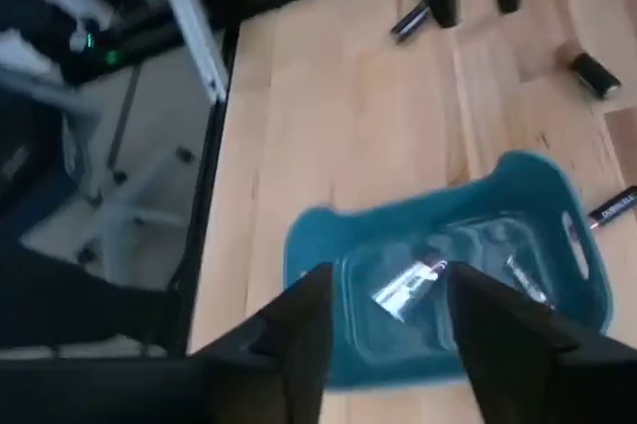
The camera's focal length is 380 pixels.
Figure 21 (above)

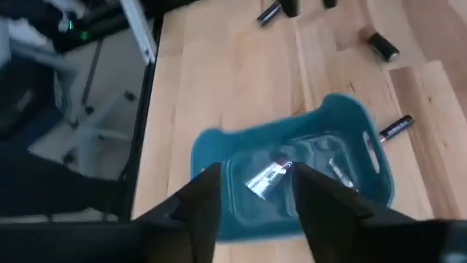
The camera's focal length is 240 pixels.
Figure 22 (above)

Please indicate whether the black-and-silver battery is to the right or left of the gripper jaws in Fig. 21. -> right
